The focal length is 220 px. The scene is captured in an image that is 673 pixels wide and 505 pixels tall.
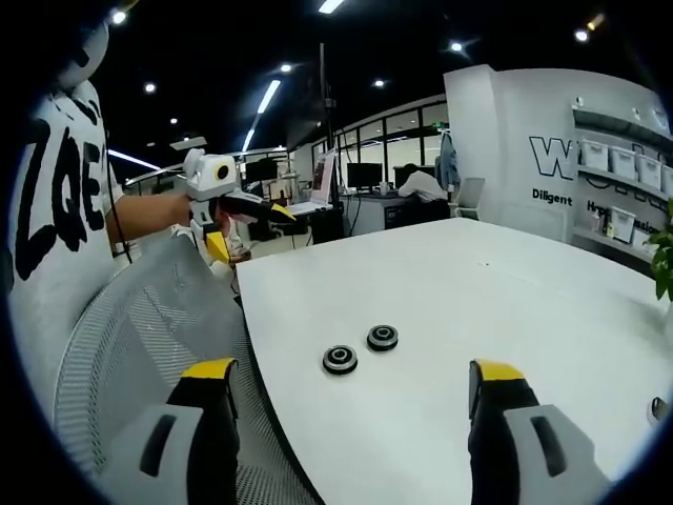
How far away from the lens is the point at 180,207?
289 millimetres

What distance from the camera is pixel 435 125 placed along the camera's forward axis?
3.074m

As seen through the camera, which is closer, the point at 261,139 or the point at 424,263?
the point at 424,263

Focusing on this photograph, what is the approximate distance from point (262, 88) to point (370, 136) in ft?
8.476

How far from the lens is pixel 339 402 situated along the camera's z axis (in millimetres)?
213

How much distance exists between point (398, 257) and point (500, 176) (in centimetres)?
233.6

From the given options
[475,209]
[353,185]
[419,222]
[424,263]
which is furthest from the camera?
[353,185]

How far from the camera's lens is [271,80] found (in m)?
2.297

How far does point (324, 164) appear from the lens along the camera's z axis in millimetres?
989

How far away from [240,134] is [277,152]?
1.071 meters

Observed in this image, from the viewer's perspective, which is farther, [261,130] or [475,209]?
[261,130]

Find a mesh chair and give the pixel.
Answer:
(138, 348)

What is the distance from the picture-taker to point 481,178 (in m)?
2.137

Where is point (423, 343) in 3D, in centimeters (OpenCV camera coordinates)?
(11.2, 12.3, 29.4)

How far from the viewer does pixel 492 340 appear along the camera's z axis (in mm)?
271

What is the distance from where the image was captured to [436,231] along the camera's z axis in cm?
88.3

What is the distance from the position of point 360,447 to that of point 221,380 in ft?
0.488

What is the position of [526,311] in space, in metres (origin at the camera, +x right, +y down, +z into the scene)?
(0.344, 0.102, 0.314)
